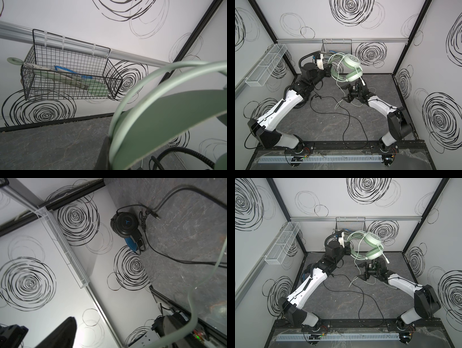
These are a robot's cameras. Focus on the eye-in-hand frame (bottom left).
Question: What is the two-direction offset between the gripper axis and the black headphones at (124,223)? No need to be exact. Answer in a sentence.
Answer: Aligning the claw with the black headphones at (124,223) in the gripper frame takes 3 centimeters to the right and 4 centimeters up.

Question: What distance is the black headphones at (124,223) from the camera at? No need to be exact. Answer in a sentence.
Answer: The picture puts the black headphones at (124,223) at a depth of 41 centimeters.

